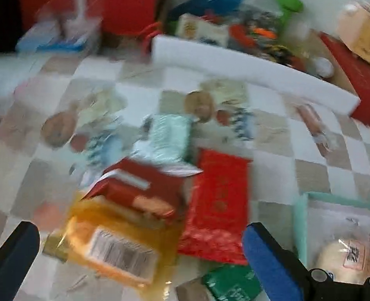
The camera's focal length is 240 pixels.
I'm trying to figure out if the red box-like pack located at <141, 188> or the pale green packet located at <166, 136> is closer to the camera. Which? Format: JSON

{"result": "red box-like pack"}

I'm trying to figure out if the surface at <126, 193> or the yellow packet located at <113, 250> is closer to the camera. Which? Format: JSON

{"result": "yellow packet located at <113, 250>"}

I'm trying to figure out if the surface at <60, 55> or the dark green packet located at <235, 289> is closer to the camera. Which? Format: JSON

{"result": "dark green packet located at <235, 289>"}

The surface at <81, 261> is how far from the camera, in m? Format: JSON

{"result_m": 0.147}

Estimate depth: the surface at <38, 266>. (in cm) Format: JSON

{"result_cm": 16.3}

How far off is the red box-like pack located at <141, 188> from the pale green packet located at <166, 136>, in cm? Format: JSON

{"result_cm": 6.3}

